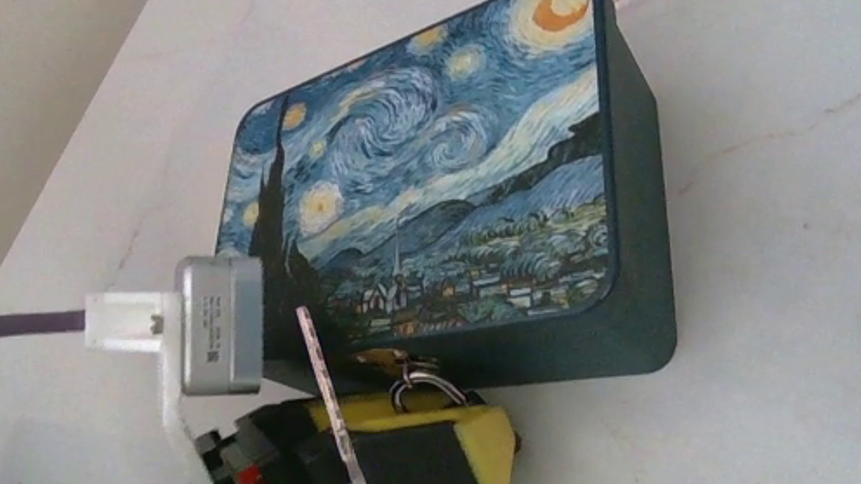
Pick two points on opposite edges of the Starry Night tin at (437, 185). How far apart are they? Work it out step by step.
Real span ~ 13.5 cm
Endpoints: (424, 31), (455, 380)
Apparent span = sqrt((455 - 424)**2 + (380 - 31)**2) = 350 px
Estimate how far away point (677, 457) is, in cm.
22.8
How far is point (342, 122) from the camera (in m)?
0.275
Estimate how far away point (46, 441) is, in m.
0.478
